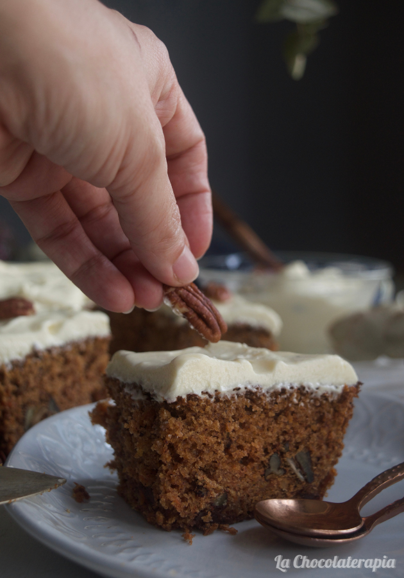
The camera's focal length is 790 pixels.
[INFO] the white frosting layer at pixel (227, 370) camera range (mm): 253
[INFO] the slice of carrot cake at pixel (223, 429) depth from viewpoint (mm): 256
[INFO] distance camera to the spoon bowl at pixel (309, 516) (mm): 244
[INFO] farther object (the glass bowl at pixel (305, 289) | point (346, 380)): glass bowl at pixel (305, 289)
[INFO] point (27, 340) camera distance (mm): 314
